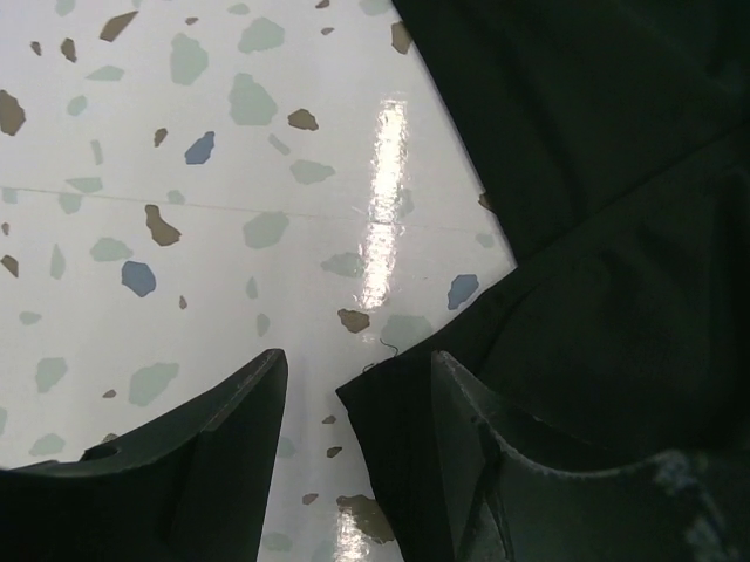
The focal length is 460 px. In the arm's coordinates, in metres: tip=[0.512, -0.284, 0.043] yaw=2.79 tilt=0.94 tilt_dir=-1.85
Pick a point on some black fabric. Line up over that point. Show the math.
Black fabric: at (598, 111)
Going straight down, the gripper lands at: (365, 355)
Offset right in the image ≈ 0.087 m
Offset up in the image ≈ 0.091 m
Image right, in the arm's axes = (cos(yaw), sin(yaw)) = (cos(2.79), sin(2.79)) = (-0.939, 0.344)
Image up, in the arm's axes = (-sin(yaw), cos(yaw)) = (-0.344, -0.939)
Move = offset right × image right + offset up × image up = 0.087 × (-0.939, 0.344) + 0.091 × (-0.344, -0.939) = (-0.113, -0.056) m
Target = tip + move = (0.512, -0.284) + (-0.113, -0.056) = (0.399, -0.340) m
Length of the move = √((-0.113)² + (-0.056)²) = 0.126 m
Lined up to begin with (within 0.02 m)? 0.126 ≥ 0.02, so no
